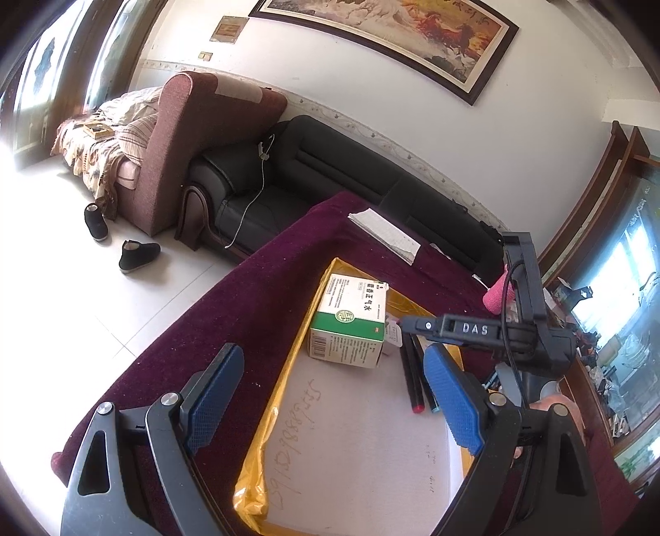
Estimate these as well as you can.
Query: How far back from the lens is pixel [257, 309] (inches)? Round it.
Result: Around 10 inches
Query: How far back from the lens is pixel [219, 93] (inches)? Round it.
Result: Around 33 inches
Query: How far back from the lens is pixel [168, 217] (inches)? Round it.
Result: Around 45 inches
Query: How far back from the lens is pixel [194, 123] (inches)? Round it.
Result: Around 34 inches
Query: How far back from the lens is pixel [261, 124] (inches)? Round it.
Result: Around 53 inches
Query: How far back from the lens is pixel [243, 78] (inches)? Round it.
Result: Around 56 inches
